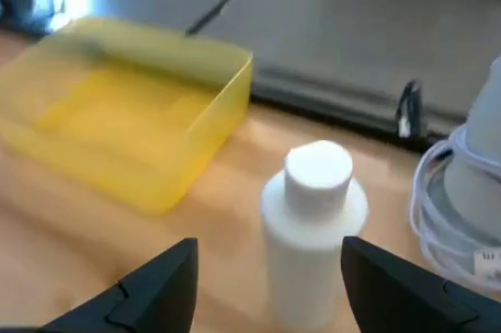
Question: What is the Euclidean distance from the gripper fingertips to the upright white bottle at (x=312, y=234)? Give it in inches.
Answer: ~1.8 inches.

